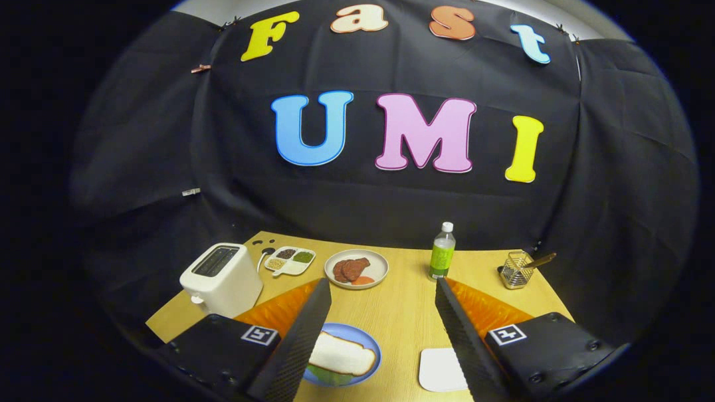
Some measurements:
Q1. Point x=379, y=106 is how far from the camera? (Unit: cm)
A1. 67.9

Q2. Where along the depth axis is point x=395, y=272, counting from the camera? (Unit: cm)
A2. 65.7

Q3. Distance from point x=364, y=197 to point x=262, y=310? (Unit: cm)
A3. 71.6

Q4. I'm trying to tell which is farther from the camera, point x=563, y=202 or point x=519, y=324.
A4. point x=563, y=202

